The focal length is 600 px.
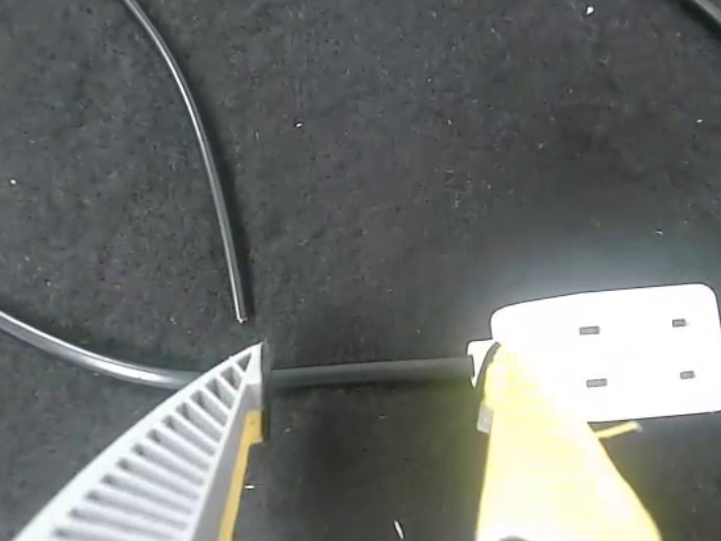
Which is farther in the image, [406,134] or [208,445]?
[406,134]

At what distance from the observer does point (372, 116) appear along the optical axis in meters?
0.16

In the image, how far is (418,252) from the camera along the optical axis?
15.6 centimetres

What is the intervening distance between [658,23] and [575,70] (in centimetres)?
3.0

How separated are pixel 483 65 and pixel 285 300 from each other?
0.09 metres

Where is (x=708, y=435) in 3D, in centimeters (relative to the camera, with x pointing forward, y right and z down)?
(15.6, 8.8, 4.2)

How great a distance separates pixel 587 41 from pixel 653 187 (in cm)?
4.5

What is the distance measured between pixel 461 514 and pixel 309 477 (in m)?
0.04

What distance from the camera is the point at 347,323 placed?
0.491 ft

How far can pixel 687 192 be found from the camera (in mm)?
169

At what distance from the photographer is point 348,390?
0.481 ft

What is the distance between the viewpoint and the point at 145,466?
3.51 inches

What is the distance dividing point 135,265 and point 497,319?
3.52 inches

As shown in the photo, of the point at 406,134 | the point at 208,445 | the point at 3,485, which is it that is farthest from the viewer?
the point at 406,134

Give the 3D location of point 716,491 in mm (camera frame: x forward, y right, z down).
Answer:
(154, 89, 55)

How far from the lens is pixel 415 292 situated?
0.15 metres

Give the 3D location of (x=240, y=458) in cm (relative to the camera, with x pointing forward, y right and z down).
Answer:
(10.3, -2.1, 3.3)

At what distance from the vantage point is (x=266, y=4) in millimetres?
163

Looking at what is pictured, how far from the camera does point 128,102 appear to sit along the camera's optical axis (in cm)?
15.3

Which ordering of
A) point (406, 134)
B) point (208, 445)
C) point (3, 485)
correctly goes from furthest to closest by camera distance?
1. point (406, 134)
2. point (3, 485)
3. point (208, 445)

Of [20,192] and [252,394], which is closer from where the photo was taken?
[252,394]

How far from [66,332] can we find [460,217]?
102 mm
